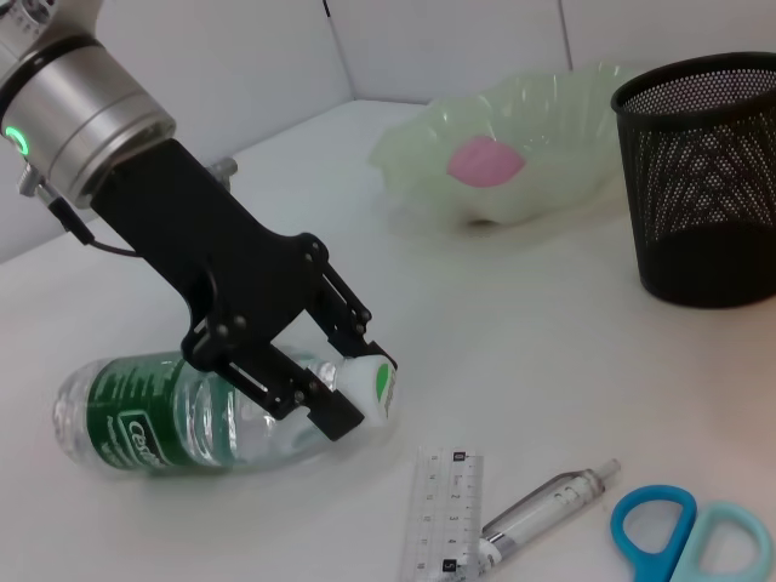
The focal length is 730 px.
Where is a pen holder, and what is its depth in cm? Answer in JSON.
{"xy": [696, 120], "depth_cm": 31.9}
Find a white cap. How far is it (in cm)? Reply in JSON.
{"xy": [365, 378], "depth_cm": 32.4}
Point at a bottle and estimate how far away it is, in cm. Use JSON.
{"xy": [143, 412], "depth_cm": 33.5}
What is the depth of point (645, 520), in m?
0.271
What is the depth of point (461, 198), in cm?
49.3
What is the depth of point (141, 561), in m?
0.333
